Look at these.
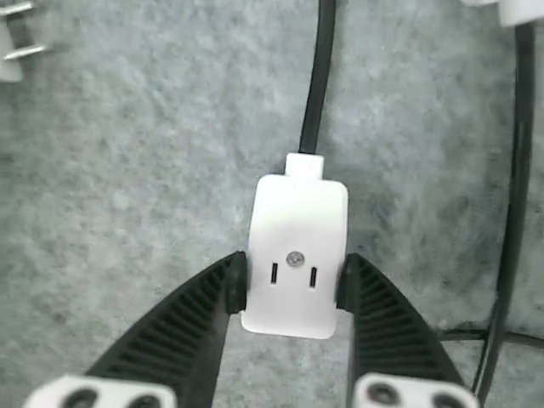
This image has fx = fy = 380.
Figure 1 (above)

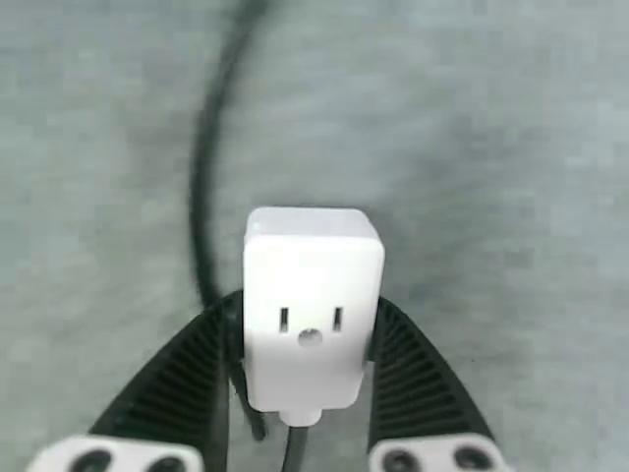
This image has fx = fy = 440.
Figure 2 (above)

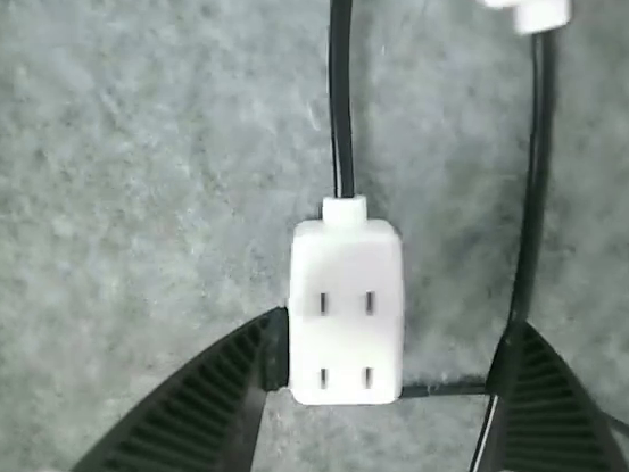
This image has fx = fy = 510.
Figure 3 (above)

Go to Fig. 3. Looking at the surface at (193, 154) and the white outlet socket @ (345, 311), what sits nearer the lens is the white outlet socket @ (345, 311).
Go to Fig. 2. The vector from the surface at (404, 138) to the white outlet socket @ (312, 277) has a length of 4.7 cm.
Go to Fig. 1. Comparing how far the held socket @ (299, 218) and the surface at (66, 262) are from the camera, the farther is the surface at (66, 262).
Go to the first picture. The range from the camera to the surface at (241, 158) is 13.1 cm.
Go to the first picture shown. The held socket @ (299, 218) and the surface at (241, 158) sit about 3.0 cm from each other.
